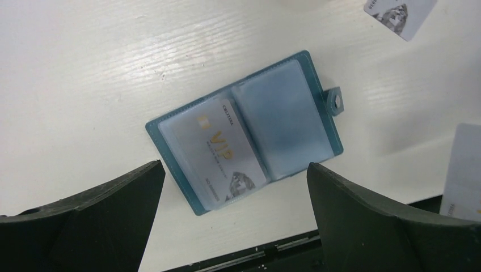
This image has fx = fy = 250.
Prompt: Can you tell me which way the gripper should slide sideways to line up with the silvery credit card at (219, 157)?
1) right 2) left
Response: 2) left

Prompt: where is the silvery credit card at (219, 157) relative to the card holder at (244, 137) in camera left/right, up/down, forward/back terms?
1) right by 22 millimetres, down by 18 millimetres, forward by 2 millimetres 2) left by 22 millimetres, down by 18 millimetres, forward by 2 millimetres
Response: 2) left by 22 millimetres, down by 18 millimetres, forward by 2 millimetres

